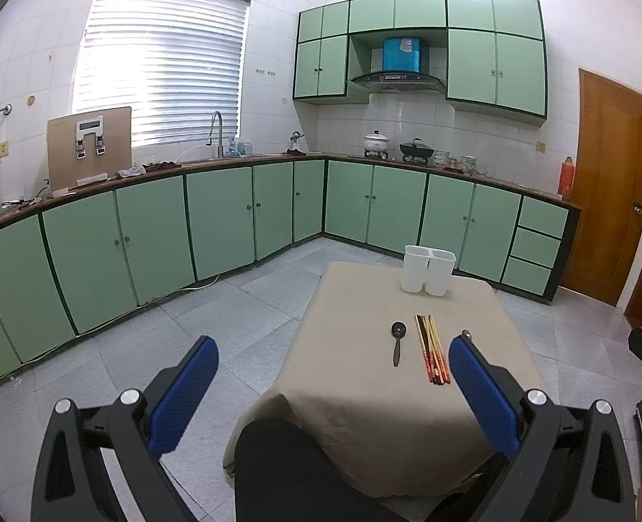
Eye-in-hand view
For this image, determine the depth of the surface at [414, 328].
642 mm.
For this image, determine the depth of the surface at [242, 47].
1880 mm.
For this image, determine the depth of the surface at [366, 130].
2677 mm.
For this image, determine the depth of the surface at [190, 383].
92 mm.
